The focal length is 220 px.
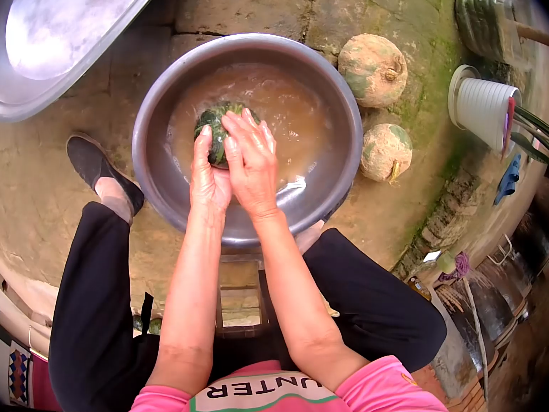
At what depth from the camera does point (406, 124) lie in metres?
0.471

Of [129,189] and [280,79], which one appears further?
[129,189]

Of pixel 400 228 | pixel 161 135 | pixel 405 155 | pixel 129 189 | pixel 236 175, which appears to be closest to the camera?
pixel 236 175

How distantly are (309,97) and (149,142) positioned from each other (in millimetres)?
287

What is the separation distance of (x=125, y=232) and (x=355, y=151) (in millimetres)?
435

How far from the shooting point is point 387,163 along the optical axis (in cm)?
42.8

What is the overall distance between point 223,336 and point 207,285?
0.225m

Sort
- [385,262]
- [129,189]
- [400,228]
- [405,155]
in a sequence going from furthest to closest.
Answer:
[385,262]
[400,228]
[405,155]
[129,189]

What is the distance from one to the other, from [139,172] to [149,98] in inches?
4.77

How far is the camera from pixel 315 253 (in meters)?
0.426

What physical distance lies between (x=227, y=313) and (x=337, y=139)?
0.791 m

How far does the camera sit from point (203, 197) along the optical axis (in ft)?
1.008

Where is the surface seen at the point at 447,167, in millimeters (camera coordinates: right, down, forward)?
(626, -133, 599)

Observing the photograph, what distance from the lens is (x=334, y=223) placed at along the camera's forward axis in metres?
0.628

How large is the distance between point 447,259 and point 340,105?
885 millimetres

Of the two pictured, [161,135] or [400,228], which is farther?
[400,228]

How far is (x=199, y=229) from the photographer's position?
0.991ft

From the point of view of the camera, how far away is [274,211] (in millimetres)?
326

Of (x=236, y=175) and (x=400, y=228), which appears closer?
(x=236, y=175)

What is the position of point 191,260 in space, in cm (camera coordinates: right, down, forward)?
(-11.7, 7.7, 28.7)

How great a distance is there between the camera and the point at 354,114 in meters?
0.320

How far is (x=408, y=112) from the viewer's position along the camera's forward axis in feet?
1.474

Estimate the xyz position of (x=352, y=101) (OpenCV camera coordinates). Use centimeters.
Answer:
(12.6, -16.4, 30.5)
